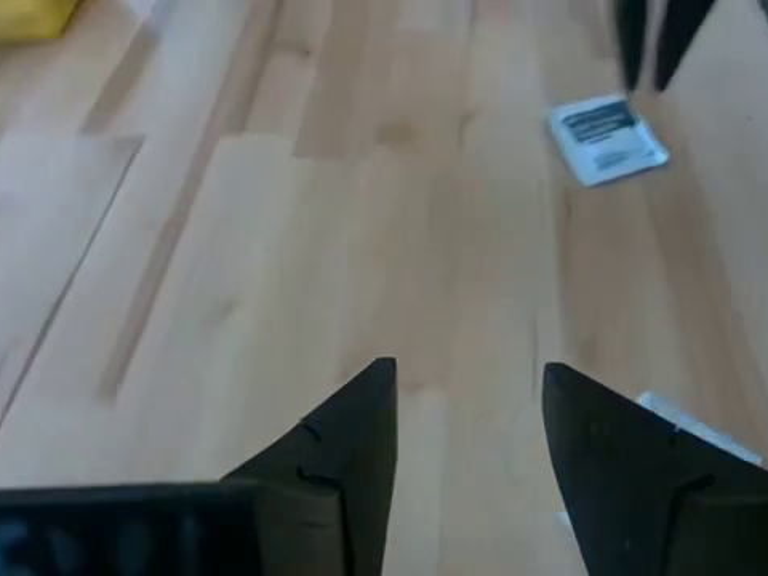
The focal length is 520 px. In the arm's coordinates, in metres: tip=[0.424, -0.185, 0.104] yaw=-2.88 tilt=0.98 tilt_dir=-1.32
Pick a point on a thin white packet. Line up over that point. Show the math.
Thin white packet: at (610, 146)
Spot straight below the gripper: (454, 495)
Gap right in the image ≈ 0.083 m
Gap up in the image ≈ 0.165 m
Image right, in the arm's axes = (cos(yaw), sin(yaw)) = (cos(-2.88), sin(-2.88)) = (-0.966, -0.259)
Image up, in the arm's axes = (-sin(yaw), cos(yaw)) = (0.259, -0.966)
Move = gap right × image right + gap up × image up = 0.083 × (-0.966, -0.259) + 0.165 × (0.259, -0.966) = (-0.037, -0.181) m
Goal = tip + move = (0.424, -0.185) + (-0.037, -0.181) = (0.387, -0.366) m
Distance to move = √((-0.037)² + (-0.181)²) = 0.185 m
Lined up before the move (within 0.02 m)? 0.185 ≥ 0.02, so no
